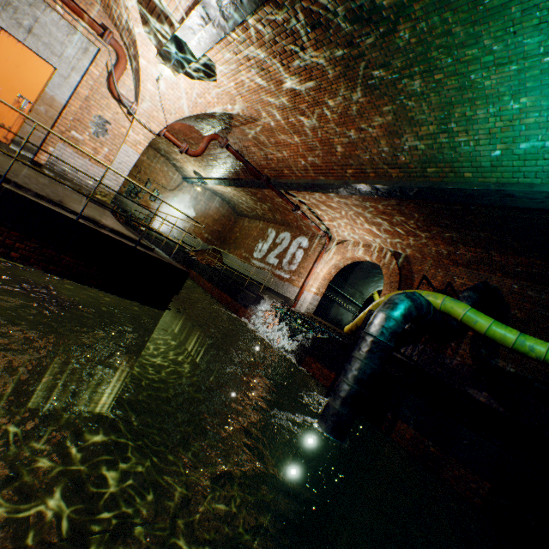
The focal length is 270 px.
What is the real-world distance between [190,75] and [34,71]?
3448 mm

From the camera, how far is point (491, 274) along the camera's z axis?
885 centimetres

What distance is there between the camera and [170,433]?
9.04m

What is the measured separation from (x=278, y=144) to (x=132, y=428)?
31.2ft

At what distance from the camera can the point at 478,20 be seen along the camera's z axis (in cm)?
336

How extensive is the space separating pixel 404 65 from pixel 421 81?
0.39 meters

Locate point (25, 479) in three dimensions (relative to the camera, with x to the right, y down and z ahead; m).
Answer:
(-4.88, 4.01, 5.38)

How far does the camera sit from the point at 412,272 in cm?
1059

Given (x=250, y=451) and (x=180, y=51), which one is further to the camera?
(x=250, y=451)

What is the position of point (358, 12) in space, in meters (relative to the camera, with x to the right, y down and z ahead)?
(1.17, -3.66, 3.83)

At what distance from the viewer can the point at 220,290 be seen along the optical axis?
584 inches

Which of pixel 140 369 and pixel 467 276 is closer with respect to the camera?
pixel 467 276

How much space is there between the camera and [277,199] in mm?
13719

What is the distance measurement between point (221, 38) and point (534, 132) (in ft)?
18.0

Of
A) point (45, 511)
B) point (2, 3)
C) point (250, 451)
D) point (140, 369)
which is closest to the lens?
point (45, 511)

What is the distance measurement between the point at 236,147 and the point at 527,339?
10093 mm

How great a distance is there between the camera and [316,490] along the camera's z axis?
4980mm

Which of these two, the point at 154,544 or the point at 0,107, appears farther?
the point at 0,107

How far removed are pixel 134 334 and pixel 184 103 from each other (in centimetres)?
642

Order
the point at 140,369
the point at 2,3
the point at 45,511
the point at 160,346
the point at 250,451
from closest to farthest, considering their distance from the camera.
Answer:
the point at 45,511 < the point at 2,3 < the point at 250,451 < the point at 140,369 < the point at 160,346

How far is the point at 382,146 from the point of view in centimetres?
615

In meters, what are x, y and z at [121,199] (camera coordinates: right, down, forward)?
(-9.29, -4.55, 16.66)

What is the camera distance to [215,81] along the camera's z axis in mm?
6887
